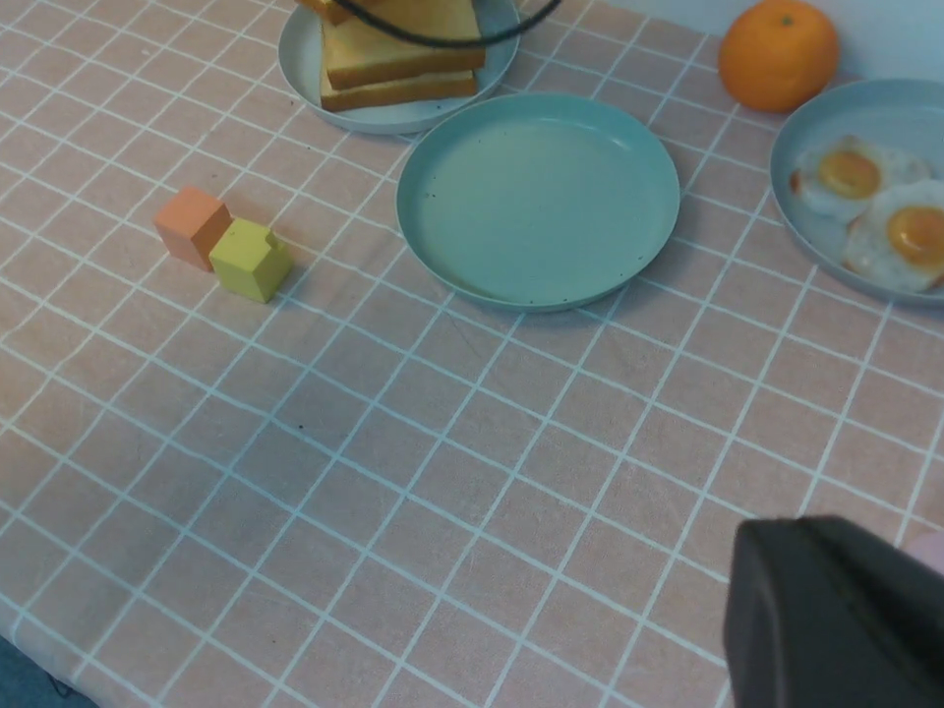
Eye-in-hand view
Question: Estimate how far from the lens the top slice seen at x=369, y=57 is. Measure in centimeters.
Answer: I'd say 65.8cm.

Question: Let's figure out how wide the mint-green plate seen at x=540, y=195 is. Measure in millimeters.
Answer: Looks like 190mm.

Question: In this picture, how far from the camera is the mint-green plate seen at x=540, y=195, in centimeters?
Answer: Estimated at 62.7cm.

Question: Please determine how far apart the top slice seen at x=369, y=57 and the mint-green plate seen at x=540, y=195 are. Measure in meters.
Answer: Roughly 0.166m in a straight line.

